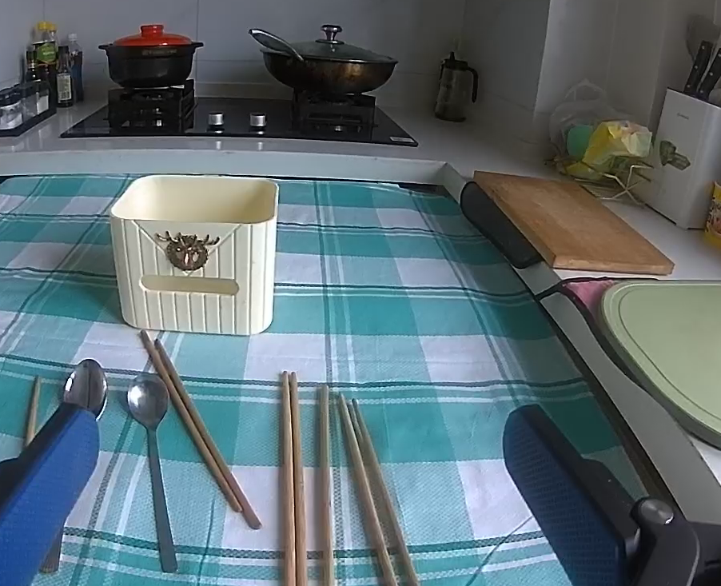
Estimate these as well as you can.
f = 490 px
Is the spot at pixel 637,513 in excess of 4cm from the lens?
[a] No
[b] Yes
b
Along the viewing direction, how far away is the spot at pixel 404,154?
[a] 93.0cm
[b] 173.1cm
a
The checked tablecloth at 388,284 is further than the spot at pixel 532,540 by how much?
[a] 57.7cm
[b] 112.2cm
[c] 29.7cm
c
